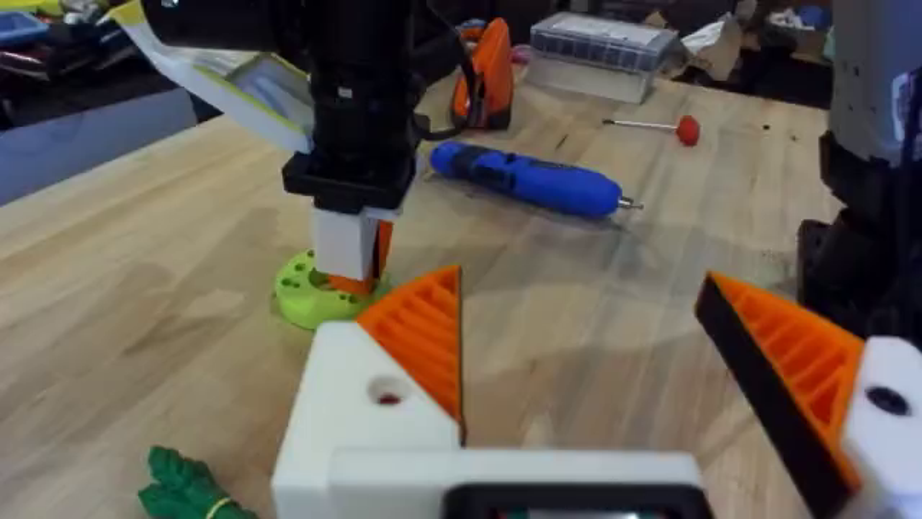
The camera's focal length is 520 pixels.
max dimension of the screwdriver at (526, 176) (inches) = 9
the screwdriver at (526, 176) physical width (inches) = 2
